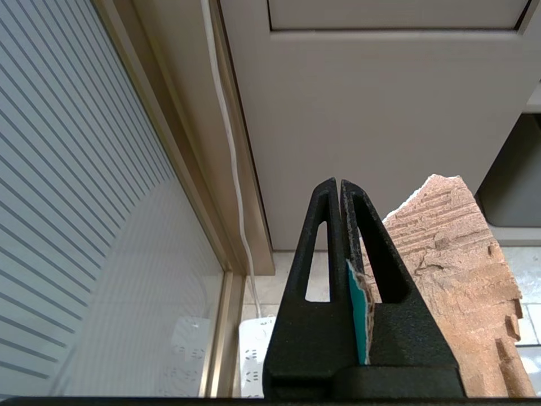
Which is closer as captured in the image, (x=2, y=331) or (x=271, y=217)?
(x=2, y=331)

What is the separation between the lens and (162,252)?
478 millimetres

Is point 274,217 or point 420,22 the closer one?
point 420,22

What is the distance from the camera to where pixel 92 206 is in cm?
33.7

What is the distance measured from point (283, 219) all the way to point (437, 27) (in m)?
0.466

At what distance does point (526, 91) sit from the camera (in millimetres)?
472

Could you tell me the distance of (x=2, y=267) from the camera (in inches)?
9.85

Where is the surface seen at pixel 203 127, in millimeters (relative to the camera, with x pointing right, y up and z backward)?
(-89, 101, -506)

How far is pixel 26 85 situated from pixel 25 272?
0.414 feet

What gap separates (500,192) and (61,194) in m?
0.817

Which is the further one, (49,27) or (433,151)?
(433,151)

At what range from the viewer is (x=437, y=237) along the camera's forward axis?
0.121 meters

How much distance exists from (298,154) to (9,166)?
16.64 inches

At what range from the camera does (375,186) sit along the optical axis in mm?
670

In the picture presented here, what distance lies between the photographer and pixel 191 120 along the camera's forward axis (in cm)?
49.5

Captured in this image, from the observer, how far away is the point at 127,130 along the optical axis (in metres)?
0.391

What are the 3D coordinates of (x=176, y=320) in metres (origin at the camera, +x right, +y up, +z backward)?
(-0.130, -0.163, -0.524)
